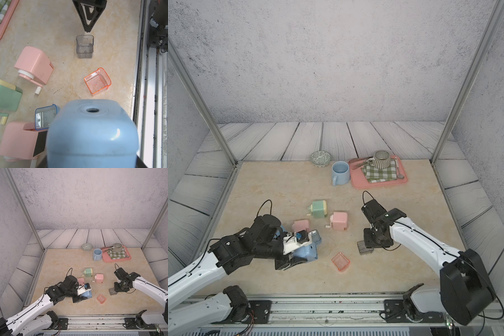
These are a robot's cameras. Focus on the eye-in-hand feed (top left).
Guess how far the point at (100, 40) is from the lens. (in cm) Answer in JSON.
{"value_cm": 32.5}
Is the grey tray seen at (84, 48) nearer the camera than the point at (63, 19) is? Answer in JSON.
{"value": true}
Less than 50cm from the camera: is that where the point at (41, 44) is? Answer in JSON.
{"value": true}
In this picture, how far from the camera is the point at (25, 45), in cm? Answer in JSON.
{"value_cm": 34.1}
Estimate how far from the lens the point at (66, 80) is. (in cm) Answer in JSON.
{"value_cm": 28.2}
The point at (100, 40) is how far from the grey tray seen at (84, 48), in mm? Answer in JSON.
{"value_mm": 60}
